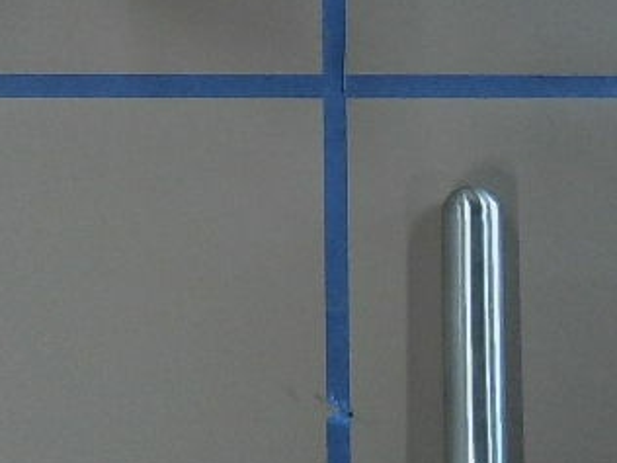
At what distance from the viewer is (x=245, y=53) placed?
1.230 feet

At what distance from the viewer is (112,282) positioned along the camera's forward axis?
14.55 inches

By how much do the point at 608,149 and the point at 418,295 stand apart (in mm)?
102

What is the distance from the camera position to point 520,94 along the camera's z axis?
0.386 metres

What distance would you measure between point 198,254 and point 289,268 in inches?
1.51

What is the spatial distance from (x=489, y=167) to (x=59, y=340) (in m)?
0.192

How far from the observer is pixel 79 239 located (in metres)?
0.368

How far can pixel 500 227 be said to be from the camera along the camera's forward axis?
0.374 metres

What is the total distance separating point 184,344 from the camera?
0.372m

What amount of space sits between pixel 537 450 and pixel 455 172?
0.399 ft

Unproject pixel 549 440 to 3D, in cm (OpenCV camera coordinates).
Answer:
(10.1, 8.8, 38.7)

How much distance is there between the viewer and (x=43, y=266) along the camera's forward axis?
36.7 cm

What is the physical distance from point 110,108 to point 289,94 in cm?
7.4

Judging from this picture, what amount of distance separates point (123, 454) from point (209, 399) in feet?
0.135

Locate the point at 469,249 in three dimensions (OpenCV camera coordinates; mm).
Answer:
(65, 7, 370)

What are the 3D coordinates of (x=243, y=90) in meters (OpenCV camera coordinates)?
(-0.027, -0.058, 0.375)

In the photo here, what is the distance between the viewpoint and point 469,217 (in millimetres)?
369

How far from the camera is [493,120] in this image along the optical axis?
38.5 centimetres
